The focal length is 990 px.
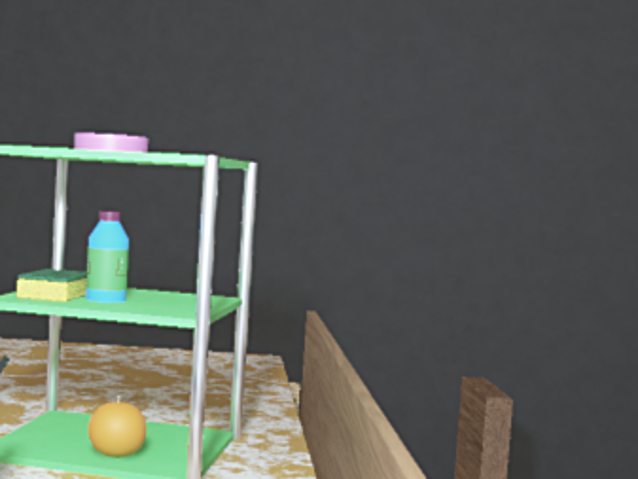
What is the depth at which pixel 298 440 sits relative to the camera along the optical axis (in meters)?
1.536

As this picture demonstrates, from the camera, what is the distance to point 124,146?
1.327 meters

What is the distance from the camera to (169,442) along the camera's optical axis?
142.0 centimetres

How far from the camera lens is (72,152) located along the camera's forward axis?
1248 millimetres

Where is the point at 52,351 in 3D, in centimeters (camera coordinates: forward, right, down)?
(153.4, -42.3, 17.8)

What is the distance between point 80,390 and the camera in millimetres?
1744

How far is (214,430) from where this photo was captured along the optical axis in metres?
1.508

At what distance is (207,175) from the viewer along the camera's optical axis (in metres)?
1.219

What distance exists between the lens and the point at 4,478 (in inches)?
47.91

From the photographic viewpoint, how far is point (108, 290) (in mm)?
1345
